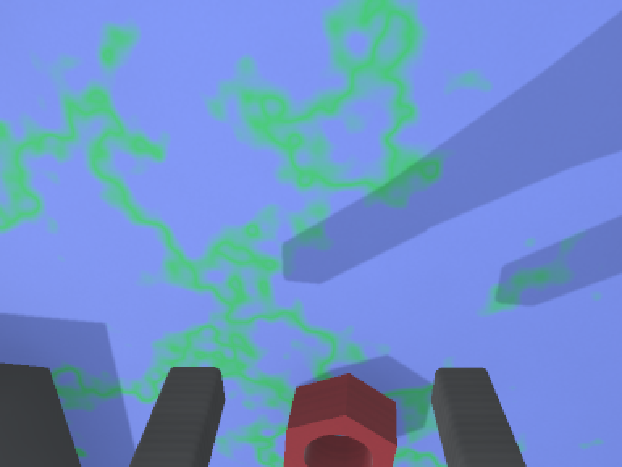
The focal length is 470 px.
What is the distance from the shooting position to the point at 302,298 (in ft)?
0.35

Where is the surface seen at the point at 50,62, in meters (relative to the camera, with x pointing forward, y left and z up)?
(0.091, 0.049, 0.032)

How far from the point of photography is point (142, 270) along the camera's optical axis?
110 millimetres

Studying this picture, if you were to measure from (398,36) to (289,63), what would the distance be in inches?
0.76

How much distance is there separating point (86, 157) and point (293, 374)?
0.225 ft

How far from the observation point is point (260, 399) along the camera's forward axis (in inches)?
4.87

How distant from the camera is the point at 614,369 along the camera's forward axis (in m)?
0.10

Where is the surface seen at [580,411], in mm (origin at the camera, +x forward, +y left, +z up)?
(111, -66, -43)

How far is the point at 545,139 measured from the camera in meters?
0.09

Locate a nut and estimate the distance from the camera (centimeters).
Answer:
(341, 454), 12.0 centimeters

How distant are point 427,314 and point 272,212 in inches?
1.63

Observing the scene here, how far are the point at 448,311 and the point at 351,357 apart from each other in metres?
0.03

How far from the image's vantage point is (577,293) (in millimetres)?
97

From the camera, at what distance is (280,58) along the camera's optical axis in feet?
0.28

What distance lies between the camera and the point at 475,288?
3.94 inches
